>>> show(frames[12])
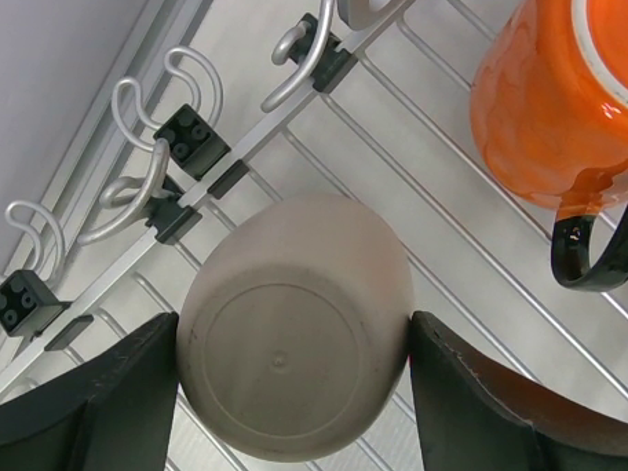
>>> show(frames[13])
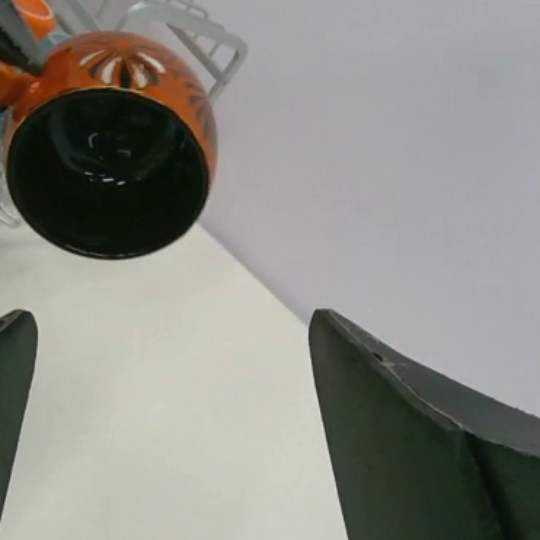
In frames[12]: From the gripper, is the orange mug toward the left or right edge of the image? Right.
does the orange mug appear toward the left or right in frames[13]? Left.
